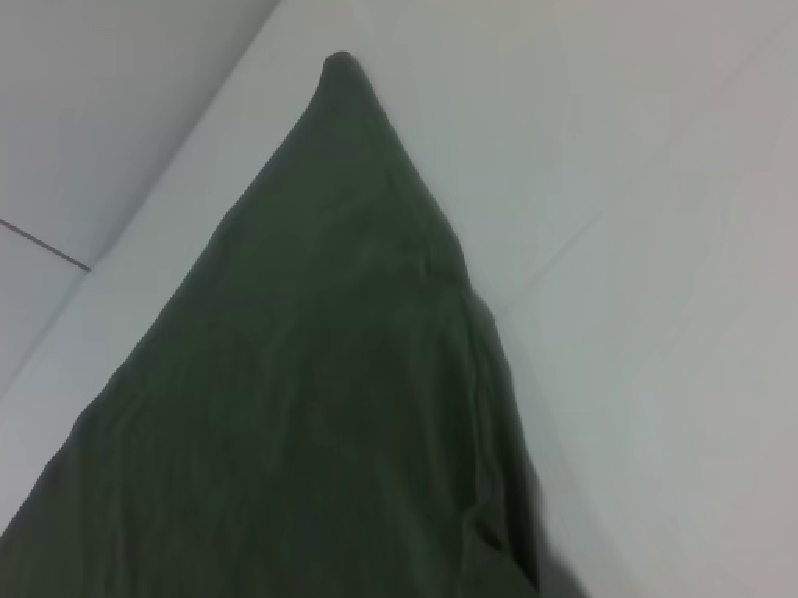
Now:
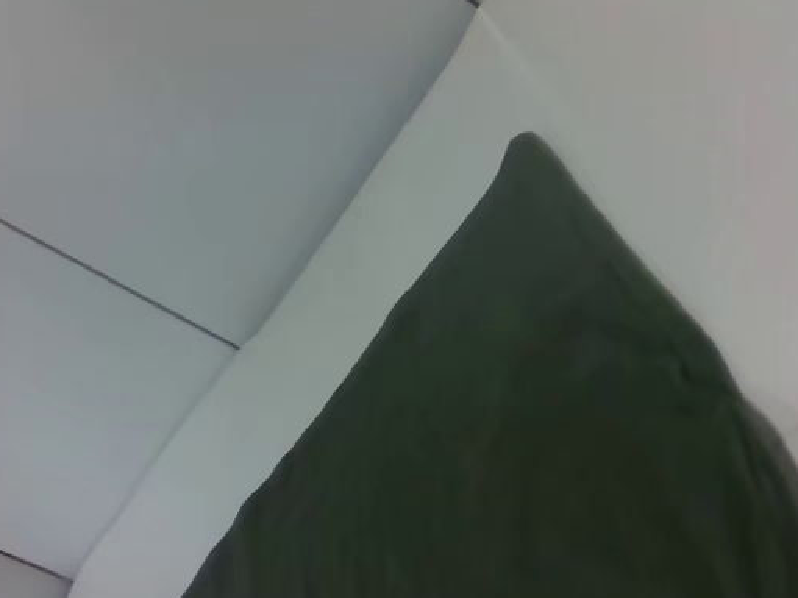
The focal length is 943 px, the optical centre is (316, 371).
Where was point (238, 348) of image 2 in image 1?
[88, 270]
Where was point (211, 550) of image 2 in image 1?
[49, 462]
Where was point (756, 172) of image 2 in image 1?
[508, 84]
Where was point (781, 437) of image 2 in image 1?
[493, 318]
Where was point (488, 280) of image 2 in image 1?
[297, 192]
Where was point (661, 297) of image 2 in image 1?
[423, 200]
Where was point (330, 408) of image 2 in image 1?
[161, 320]
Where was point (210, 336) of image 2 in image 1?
[60, 256]
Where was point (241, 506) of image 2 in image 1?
[77, 418]
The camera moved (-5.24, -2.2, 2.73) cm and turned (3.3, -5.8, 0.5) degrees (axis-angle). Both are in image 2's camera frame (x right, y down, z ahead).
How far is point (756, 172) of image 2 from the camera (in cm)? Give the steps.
Same point in image 1: (508, 84)
Lens distortion: small
Without the rotation = (508, 84) rotated by (-3.3, 5.8, -0.5) degrees = (604, 134)
Parallax in x = 604 - 756 = -152 px
Pixels from centre = 604 - 316 = 288 px
Depth = (focal length * move right - pixels from centre * move ahead) / parallax = (943 * (-5.24) - 288 * 2.73) / (-152) = (-4941.32 - 786.24) / (-152) = -5727.56 / (-152) = 37.7 cm
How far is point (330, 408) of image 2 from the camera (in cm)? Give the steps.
Same point in image 1: (161, 320)
Lens distortion: small
Without the rotation = (161, 320) rotated by (-3.3, 5.8, -0.5) degrees = (258, 376)
Parallax in x = 258 - 330 = -72 px
Pixels from centre = 258 - 316 = -58 px
Depth = (focal length * move right - pixels from centre * move ahead) / parallax = (943 * (-5.24) - (-58) * 2.73) / (-72) = (-4941.32 - (-158.34)) / (-72) = -4782.98 / (-72) = 66.4 cm
